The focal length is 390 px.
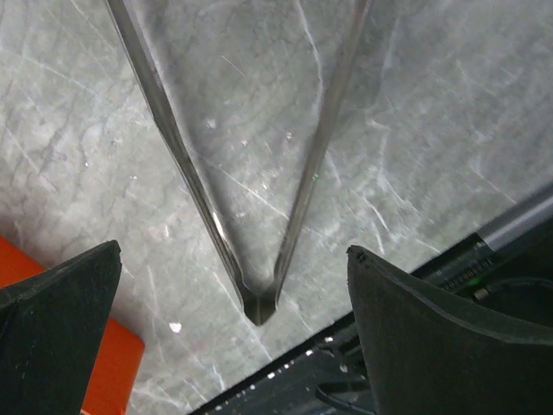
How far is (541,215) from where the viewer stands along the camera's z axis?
0.225 meters

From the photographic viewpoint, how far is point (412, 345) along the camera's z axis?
93 millimetres

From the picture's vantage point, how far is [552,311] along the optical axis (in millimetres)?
211

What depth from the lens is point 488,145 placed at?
201mm

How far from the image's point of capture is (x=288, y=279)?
0.800 feet

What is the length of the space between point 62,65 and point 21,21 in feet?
0.077

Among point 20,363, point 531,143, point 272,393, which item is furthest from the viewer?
point 272,393

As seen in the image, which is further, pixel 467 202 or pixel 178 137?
pixel 467 202

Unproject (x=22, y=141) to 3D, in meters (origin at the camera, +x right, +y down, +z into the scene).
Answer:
(-0.131, -0.034, 0.189)

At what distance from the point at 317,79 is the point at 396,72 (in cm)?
3.5

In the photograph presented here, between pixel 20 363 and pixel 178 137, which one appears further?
pixel 178 137

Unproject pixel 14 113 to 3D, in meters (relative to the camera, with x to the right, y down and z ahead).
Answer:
(-0.130, -0.047, 0.181)

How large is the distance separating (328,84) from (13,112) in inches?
6.07

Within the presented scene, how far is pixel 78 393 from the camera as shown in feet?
0.364

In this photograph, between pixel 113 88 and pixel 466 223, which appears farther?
pixel 466 223

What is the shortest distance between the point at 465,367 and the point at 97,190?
0.630 ft

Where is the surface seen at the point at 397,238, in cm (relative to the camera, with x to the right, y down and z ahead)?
(6.9, 1.8, 23.0)

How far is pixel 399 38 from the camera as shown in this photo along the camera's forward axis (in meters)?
0.172

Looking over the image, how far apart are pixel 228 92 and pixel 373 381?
0.437ft

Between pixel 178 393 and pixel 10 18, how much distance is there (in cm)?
27.8

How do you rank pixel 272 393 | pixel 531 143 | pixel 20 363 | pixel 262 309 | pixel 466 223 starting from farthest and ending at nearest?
1. pixel 272 393
2. pixel 262 309
3. pixel 466 223
4. pixel 531 143
5. pixel 20 363

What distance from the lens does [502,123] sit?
195 mm

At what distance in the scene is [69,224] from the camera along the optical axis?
0.711 ft
